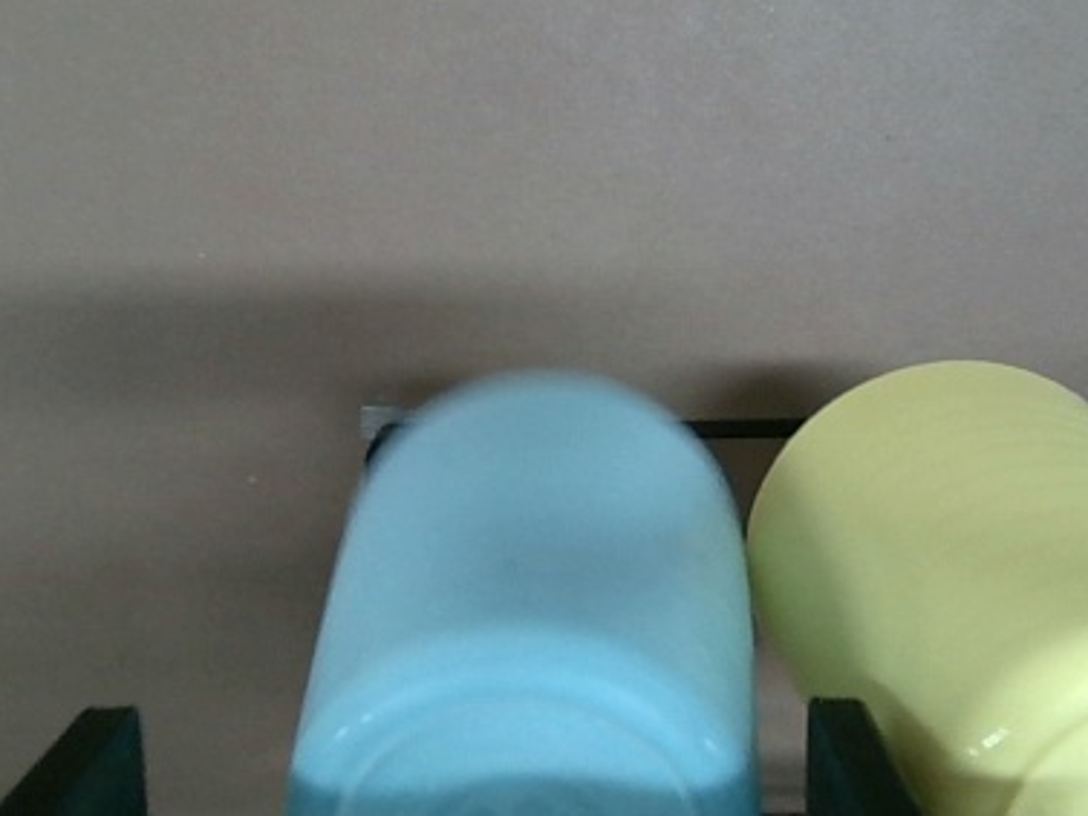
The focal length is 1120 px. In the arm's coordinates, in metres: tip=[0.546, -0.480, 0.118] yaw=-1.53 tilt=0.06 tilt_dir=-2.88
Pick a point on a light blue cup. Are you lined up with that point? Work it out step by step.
Light blue cup: pixel (526, 791)
Where the gripper would land: (481, 723)
Gap right in the picture ≈ 0.007 m
Gap up in the picture ≈ 0.008 m, after correcting for the viewing angle (in raw pixels, the point is below the landing spot)
Picture right, in the arm's axes = (cos(yaw), sin(yaw)) = (cos(-1.53), sin(-1.53)) = (0.041, -0.999)
Picture up, in the arm's axes = (-sin(yaw), cos(yaw)) = (0.999, 0.041)
Move = gap right * picture right + gap up * picture up = 0.007 * (0.041, -0.999) + 0.008 * (0.999, 0.041) = (0.008, -0.007) m
Target = tip + move = (0.546, -0.480) + (0.008, -0.007) = (0.554, -0.487) m
Length of the move = sqrt(0.008^2 + (-0.007)^2) = 0.011 m
Lined up (within 0.02 m)? 0.011 < 0.02, so yes
